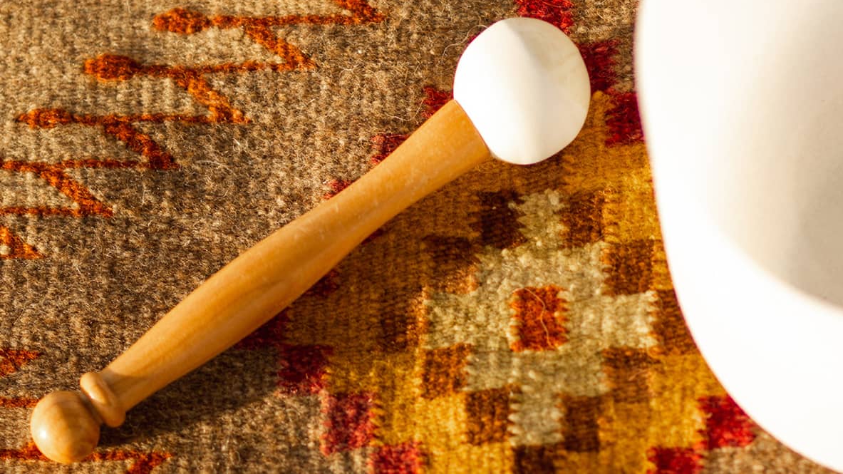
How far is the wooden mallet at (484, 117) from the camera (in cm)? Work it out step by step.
Edge pixels: (52, 461), (566, 35)
Actual span ≈ 23.3 cm
Apparent span = √((566 - 52)² + (461 - 35)²) = 668 px
Focal length ≈ 2290 px
Distance from the camera = focal length × actual span / apparent span = 2290 × 23.3 / 668 = 79.9 cm
